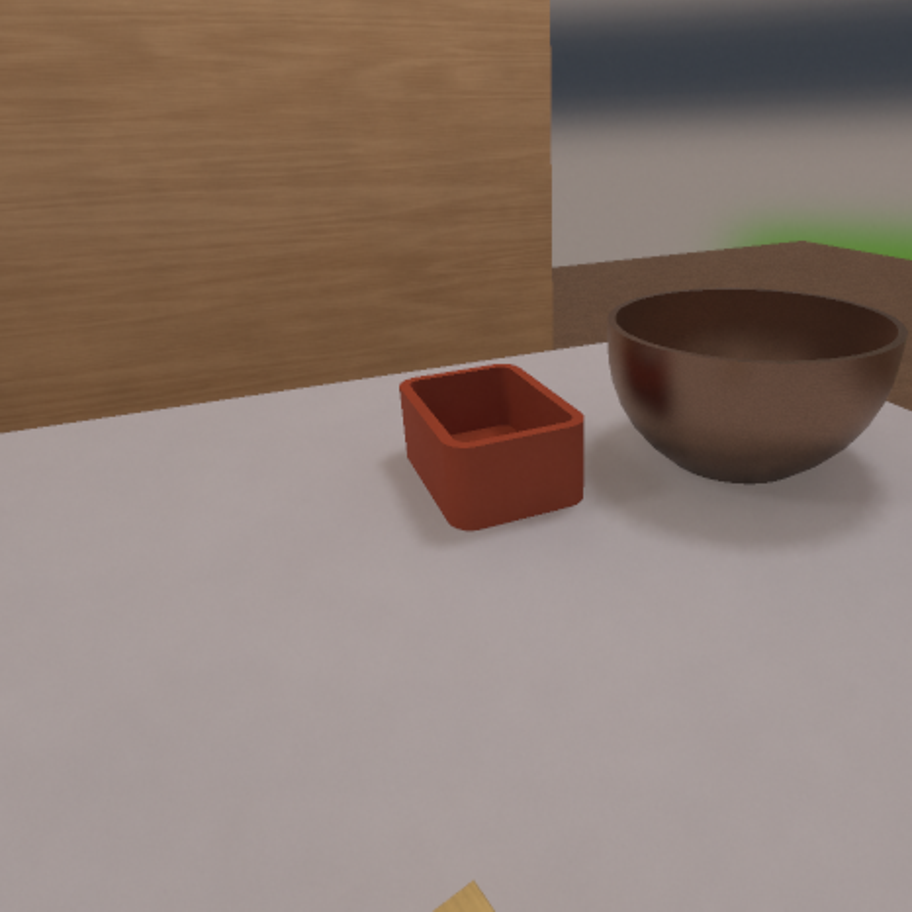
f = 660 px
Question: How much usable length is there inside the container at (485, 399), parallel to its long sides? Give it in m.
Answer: 0.083

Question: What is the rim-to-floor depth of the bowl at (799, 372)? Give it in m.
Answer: 0.066

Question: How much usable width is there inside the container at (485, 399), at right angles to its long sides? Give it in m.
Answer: 0.055

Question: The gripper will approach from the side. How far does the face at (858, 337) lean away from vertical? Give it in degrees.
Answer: 4

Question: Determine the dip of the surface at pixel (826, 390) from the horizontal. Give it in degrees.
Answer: 87

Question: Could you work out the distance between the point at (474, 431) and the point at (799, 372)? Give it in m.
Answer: 0.173

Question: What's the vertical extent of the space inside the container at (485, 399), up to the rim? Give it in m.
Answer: 0.034

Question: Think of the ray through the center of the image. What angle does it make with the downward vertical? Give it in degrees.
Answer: 64

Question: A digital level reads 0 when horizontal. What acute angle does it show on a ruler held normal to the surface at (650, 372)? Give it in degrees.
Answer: 3

